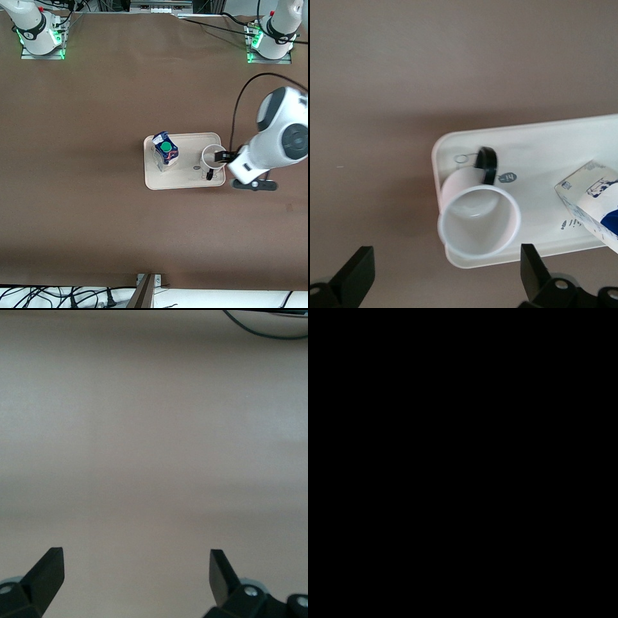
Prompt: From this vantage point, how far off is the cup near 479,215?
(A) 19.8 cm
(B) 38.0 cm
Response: (B) 38.0 cm

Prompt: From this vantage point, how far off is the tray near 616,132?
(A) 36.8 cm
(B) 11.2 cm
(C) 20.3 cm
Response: (A) 36.8 cm

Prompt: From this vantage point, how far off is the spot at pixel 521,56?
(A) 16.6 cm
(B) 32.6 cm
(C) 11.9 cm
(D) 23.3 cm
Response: (B) 32.6 cm

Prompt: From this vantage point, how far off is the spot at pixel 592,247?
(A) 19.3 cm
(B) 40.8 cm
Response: (B) 40.8 cm

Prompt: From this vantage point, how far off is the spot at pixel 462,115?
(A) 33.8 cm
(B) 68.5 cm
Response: (A) 33.8 cm

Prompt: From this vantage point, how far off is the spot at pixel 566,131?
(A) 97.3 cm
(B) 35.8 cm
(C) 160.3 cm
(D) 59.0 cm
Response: (B) 35.8 cm

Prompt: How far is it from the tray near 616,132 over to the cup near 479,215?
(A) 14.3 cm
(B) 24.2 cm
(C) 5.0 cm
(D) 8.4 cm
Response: (B) 24.2 cm

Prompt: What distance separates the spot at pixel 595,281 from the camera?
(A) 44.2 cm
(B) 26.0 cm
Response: (A) 44.2 cm

